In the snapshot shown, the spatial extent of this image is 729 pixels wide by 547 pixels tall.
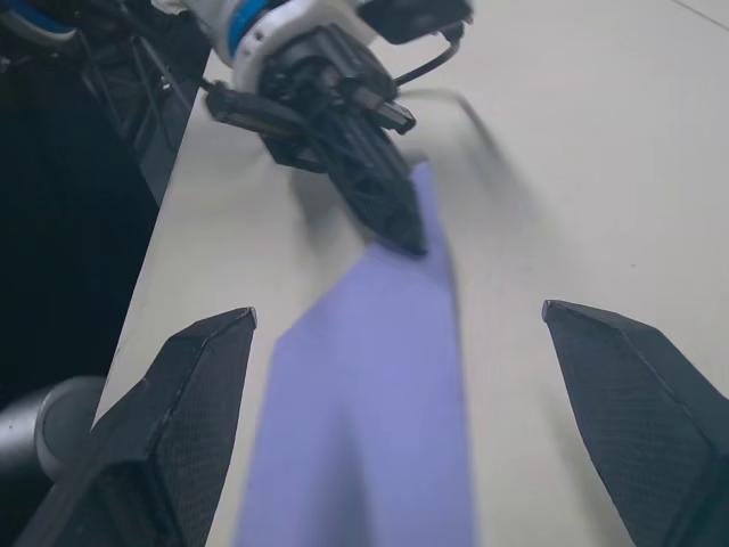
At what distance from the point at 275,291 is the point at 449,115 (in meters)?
0.149

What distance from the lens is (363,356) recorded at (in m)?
0.168

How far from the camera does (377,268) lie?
0.632 feet

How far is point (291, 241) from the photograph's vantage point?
214mm

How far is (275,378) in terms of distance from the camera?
0.547 ft

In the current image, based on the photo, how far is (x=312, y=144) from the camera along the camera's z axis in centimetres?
18.5

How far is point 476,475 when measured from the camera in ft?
0.459

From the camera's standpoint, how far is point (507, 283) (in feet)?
0.600

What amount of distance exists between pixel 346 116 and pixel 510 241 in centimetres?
8.8

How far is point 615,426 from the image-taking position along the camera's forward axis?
7.5 centimetres

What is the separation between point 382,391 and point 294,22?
0.488 ft

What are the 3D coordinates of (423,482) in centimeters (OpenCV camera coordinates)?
(1.8, 6.6, 13.7)

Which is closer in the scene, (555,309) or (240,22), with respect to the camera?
(555,309)

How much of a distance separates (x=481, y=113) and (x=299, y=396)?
0.193m

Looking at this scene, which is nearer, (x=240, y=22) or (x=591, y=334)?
(x=591, y=334)

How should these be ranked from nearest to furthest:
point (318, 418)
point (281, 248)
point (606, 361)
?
point (606, 361) < point (318, 418) < point (281, 248)

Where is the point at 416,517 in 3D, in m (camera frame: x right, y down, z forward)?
(0.015, 0.074, 0.131)

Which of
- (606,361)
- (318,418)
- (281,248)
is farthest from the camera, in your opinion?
(281,248)

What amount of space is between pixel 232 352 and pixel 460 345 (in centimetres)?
10.4

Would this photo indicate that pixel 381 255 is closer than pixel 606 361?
No

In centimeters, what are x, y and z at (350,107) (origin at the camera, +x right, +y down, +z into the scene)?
(-0.6, -6.5, 17.8)

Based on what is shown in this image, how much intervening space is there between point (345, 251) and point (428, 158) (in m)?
0.076

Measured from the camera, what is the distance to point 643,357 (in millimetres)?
68
